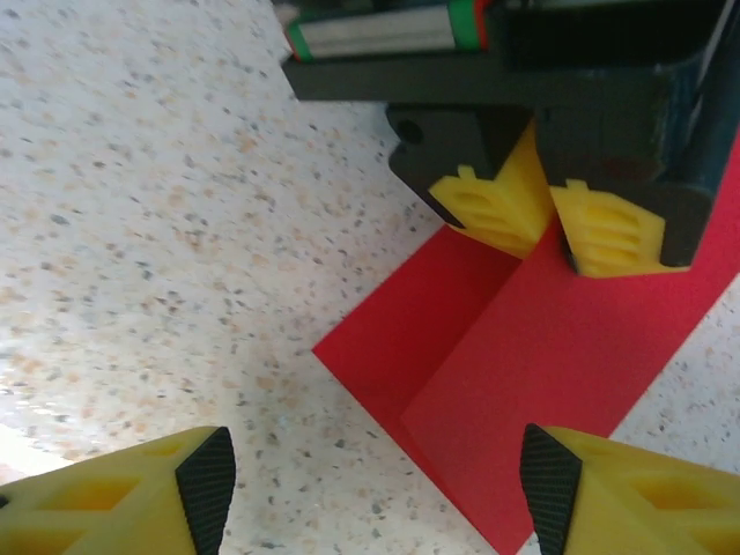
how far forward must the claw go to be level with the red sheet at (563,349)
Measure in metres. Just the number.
0.051
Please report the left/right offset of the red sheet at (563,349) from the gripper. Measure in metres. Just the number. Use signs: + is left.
-0.059
